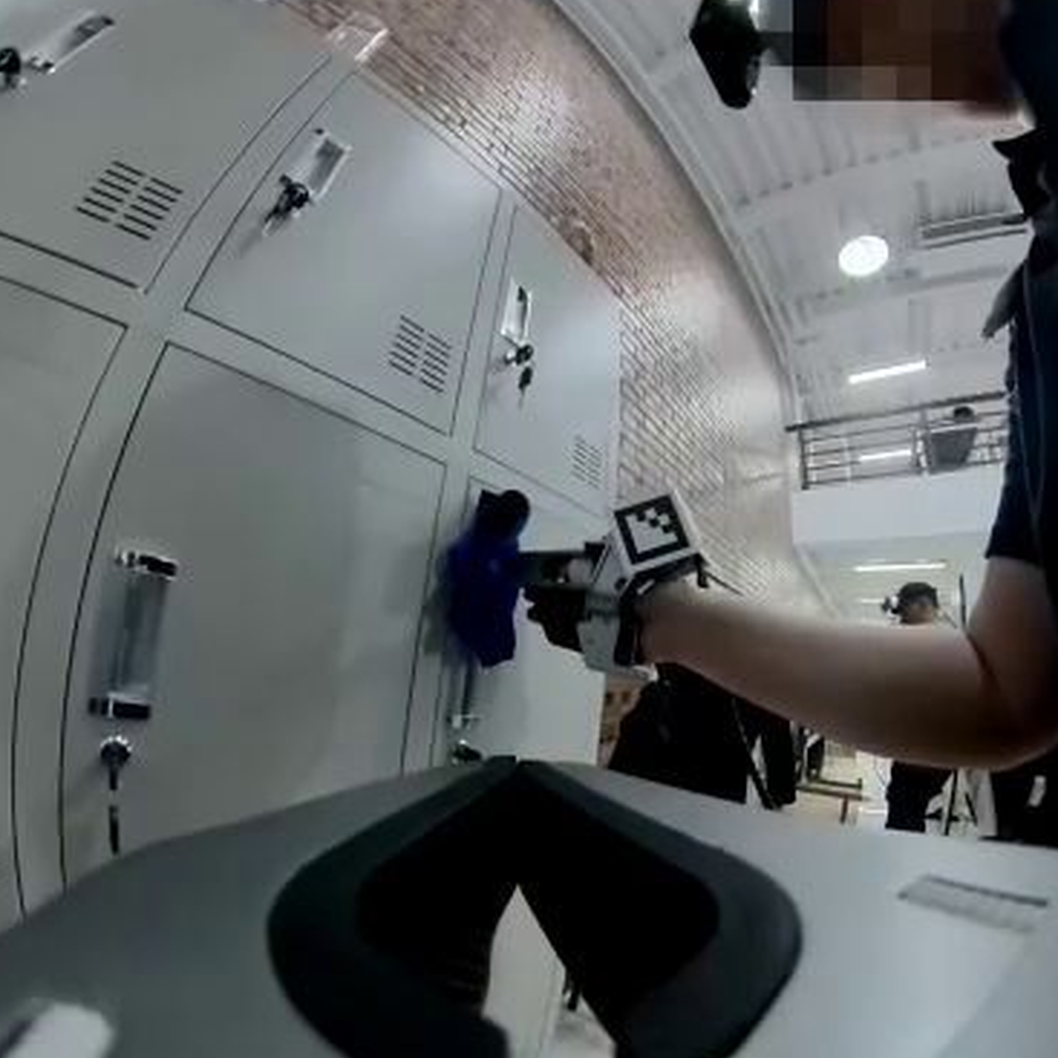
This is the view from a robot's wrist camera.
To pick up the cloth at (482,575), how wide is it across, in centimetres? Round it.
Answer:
roughly 8 cm
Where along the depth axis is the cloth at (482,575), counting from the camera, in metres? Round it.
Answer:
0.41 m from the camera.
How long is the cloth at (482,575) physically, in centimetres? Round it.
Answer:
17 cm or so.
